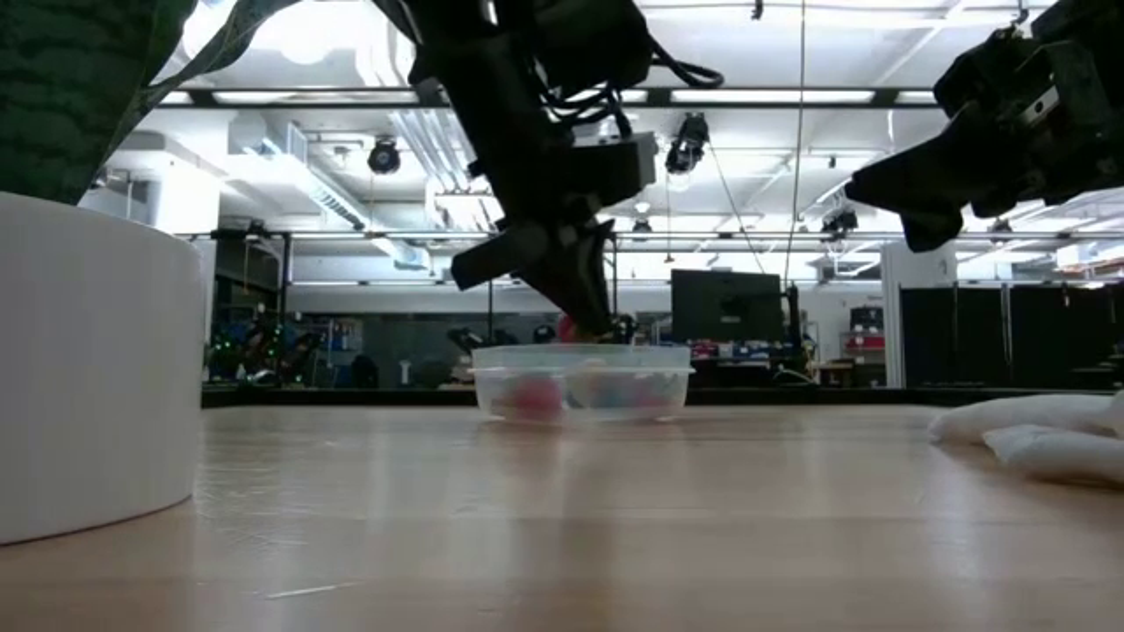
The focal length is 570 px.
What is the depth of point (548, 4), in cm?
37.9
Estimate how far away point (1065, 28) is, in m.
0.387
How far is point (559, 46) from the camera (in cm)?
35.8
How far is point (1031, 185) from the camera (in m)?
0.358
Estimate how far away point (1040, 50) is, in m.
0.306
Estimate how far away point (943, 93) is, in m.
0.419
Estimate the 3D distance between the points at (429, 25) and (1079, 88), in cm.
37.1
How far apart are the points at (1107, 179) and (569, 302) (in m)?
0.357
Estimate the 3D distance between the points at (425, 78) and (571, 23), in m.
0.097
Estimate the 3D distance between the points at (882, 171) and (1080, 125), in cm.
10.3
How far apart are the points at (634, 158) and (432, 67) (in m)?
0.140
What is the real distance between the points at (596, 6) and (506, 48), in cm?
6.2
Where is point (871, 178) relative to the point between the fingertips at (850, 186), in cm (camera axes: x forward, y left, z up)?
-1.4, -0.7, 0.3
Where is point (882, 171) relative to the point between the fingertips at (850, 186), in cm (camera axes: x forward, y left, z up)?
-1.5, -1.3, 0.7
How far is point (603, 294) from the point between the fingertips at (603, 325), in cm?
2.4
